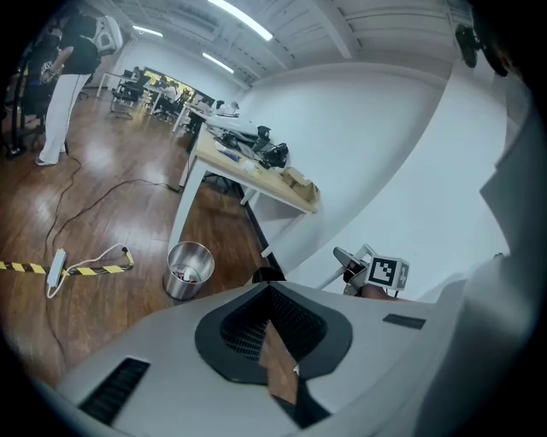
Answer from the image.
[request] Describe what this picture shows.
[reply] A fisheye view of a bright workspace with a wooden floor, tables, people in the background, and a pale device with a dark vent in the foreground.
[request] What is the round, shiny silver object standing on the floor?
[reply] It is a metal trash can.
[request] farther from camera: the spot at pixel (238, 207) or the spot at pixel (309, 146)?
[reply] spot at pixel (238, 207)
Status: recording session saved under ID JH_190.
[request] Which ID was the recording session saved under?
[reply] The session was saved under ID JH_190.
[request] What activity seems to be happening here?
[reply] Testing or setting up robot equipment
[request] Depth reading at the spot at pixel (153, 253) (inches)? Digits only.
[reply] 26.3
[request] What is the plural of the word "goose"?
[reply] Geese
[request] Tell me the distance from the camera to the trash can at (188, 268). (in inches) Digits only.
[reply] 28.9
